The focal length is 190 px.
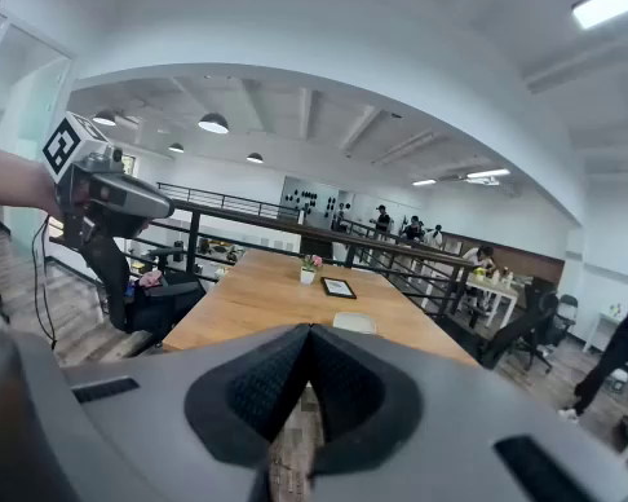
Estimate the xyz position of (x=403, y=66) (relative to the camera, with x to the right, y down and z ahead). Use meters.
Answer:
(0.779, -1.543, 1.162)

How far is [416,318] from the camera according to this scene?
851mm

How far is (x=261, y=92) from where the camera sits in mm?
3769

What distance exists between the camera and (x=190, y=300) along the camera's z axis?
0.999 m

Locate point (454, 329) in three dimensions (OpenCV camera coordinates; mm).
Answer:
(1017, 588, 1221)

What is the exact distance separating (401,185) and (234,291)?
6.729 m

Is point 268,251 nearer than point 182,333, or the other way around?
point 182,333

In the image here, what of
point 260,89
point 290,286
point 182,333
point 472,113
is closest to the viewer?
point 182,333

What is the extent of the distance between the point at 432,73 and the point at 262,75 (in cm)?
150.8

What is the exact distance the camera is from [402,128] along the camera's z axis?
3.896 meters

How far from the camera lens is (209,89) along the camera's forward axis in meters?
3.541

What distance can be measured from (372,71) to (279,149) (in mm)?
4980

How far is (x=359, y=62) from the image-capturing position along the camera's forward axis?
44.90 inches

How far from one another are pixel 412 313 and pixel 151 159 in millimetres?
8181

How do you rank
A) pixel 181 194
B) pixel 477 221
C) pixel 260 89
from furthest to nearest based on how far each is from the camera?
1. pixel 181 194
2. pixel 477 221
3. pixel 260 89

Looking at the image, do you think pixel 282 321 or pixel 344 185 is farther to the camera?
pixel 344 185

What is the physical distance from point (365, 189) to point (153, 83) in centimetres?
670.9

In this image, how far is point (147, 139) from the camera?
4235mm

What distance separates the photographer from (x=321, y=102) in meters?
3.897

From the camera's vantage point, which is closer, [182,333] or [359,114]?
[182,333]

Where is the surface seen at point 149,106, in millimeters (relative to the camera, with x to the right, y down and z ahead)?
(-4946, -4186, 3840)

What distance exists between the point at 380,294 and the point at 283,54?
186.5 centimetres

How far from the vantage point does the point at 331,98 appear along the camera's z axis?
364.8 centimetres
